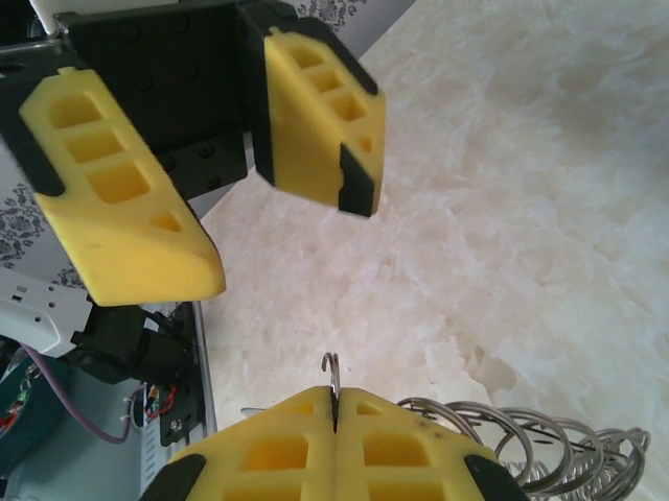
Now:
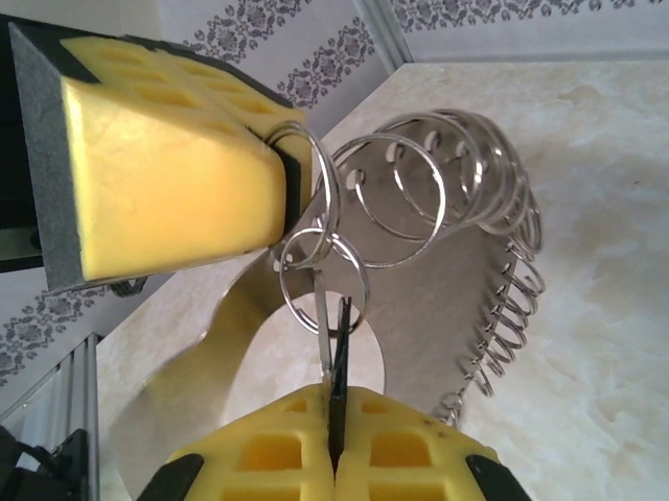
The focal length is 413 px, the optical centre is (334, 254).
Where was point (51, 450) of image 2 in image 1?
[167, 314]
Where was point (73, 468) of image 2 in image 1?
[185, 330]
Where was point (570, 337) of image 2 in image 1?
[652, 266]
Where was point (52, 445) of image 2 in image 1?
[167, 310]
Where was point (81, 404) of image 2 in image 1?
hidden
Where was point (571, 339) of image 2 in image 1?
[653, 268]
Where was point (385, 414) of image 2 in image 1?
on the gripper
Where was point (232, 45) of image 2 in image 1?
out of view
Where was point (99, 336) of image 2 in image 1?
hidden
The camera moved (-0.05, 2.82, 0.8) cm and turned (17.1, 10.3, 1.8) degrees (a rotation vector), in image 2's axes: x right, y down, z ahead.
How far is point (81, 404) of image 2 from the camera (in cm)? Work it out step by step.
Same point in image 1: hidden, so can't triangulate
Estimated depth: about 55.7 cm
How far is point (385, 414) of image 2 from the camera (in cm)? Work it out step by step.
Same point in image 1: it moves with the camera, so can't triangulate
Estimated depth: about 7.7 cm
